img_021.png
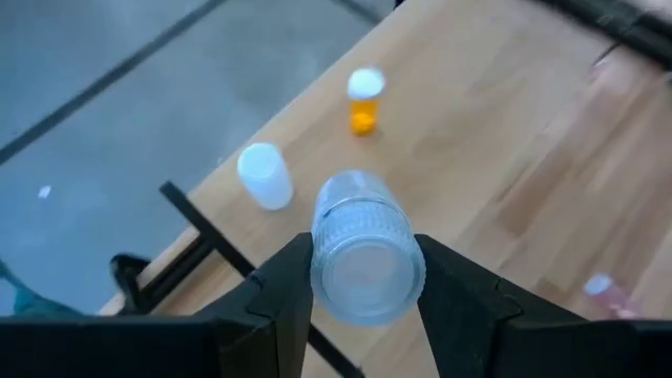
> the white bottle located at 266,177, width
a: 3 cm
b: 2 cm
a: 3 cm
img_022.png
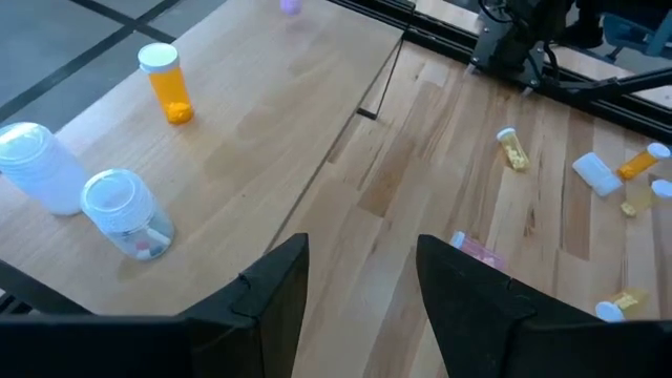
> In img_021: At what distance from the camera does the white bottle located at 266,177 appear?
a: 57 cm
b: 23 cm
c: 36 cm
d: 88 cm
b: 23 cm
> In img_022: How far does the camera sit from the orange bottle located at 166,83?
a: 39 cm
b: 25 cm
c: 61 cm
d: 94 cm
b: 25 cm
